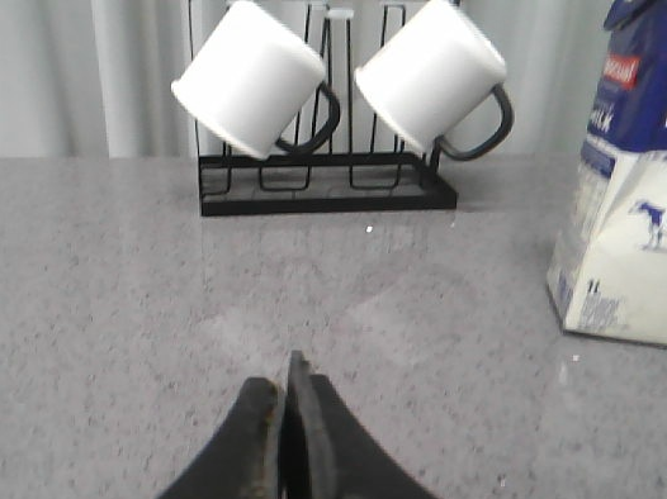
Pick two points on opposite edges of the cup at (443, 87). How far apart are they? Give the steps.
Real span ≈ 11.8 cm
Edges: (394, 35), (496, 144)
Span in pixels = √((496 − 394)² + (144 − 35)²) = 149 px
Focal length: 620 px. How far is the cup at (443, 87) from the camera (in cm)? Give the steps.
Distance from the camera = focal length × real span / span in pixels = 620 × 11.8 / 149 = 49.1 cm
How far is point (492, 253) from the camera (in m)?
0.481
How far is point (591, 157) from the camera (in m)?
0.353
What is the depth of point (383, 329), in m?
0.380
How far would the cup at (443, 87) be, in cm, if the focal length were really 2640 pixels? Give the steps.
Distance from the camera = focal length × real span / span in pixels = 2640 × 11.8 / 149 = 209.1 cm
